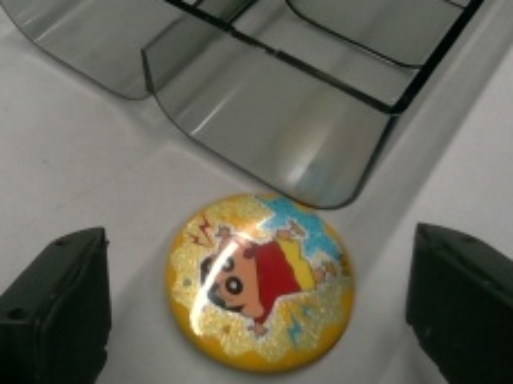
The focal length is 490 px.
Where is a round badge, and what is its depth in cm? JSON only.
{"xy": [259, 280], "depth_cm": 11.1}
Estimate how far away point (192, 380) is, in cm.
10.6
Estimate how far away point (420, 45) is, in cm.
15.2
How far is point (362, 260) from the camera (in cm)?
12.0
